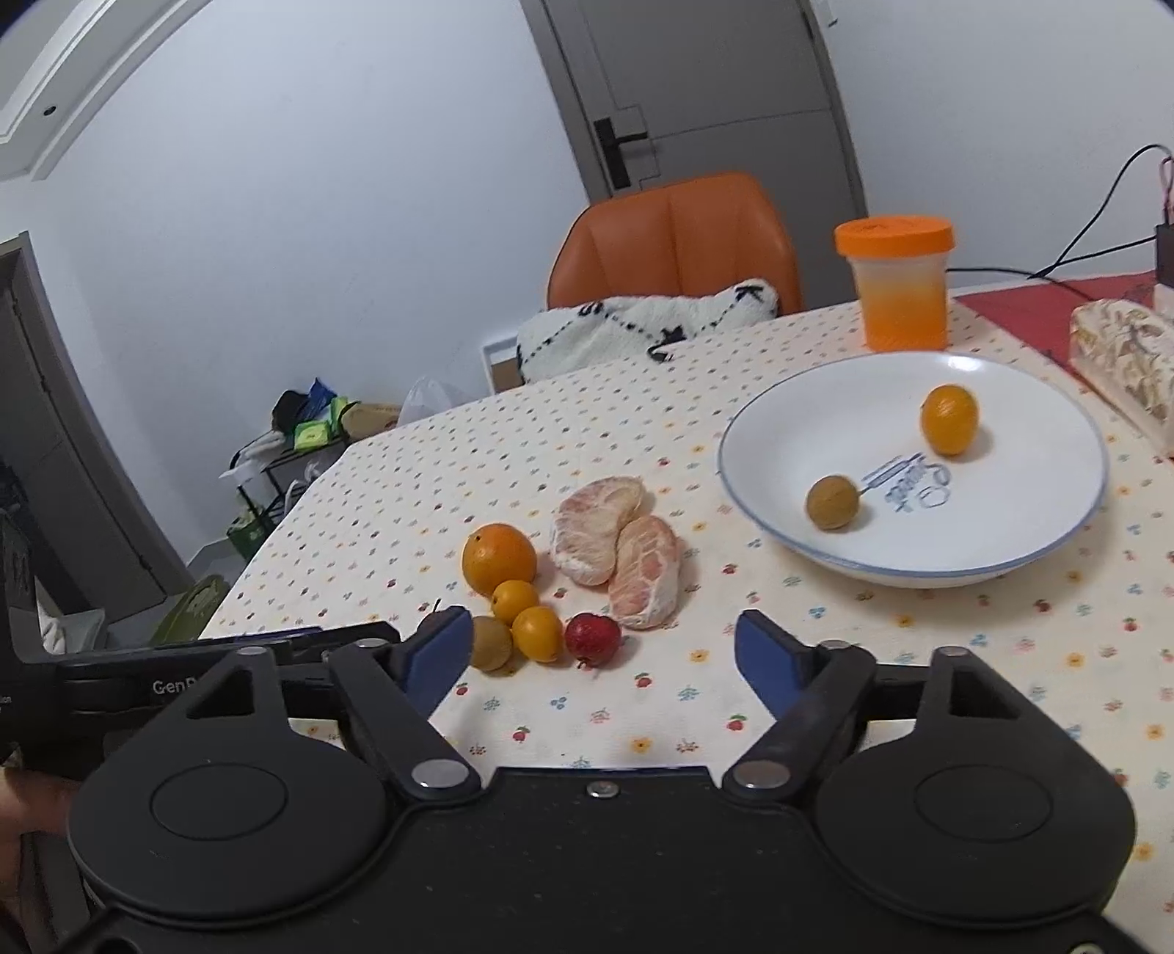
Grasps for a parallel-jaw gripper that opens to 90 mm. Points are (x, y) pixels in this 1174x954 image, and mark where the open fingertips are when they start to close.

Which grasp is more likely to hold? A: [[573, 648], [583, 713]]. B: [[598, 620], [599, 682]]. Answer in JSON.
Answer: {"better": "B", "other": "finger_hits_object"}

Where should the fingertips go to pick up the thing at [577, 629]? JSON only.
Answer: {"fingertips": [[589, 706], [605, 602]]}

